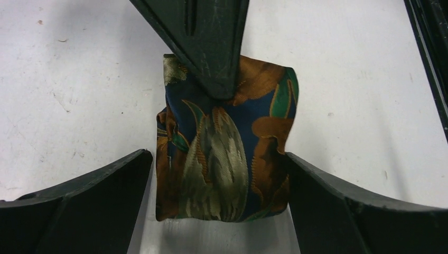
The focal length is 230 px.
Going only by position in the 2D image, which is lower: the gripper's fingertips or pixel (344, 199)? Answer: In the 2D image, pixel (344, 199) appears lower than the gripper's fingertips.
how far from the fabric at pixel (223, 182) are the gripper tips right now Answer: Around 47mm to the fabric at pixel (223, 182).
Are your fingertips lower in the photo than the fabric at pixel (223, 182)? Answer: No.
